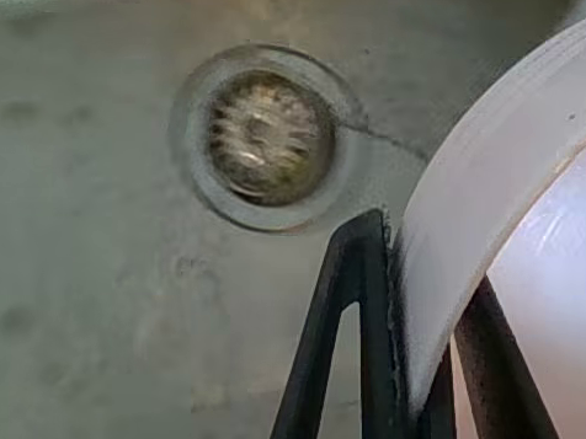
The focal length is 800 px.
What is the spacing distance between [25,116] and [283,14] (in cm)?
17.0

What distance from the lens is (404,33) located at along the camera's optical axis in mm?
522

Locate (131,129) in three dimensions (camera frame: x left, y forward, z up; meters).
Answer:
(0.096, 0.479, 0.053)

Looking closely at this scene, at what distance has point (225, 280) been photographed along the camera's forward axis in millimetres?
478

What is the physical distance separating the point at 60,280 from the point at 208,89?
0.478 feet

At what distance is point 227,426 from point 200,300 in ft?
0.248

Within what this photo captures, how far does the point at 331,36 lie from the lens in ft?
1.680

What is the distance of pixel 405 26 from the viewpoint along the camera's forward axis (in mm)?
523

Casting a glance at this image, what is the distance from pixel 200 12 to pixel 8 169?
0.149 m

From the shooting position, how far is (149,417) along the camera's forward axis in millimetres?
448

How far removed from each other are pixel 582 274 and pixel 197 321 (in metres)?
0.322

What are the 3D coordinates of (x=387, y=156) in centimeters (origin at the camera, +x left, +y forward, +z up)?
(-6.1, 51.5, 4.0)

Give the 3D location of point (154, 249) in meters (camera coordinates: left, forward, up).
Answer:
(0.082, 0.471, -0.018)

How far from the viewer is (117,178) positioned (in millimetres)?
473

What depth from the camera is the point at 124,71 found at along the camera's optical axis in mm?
483

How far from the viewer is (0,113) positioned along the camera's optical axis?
0.463 m

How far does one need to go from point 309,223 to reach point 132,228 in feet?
0.357

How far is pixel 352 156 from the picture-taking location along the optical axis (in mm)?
511
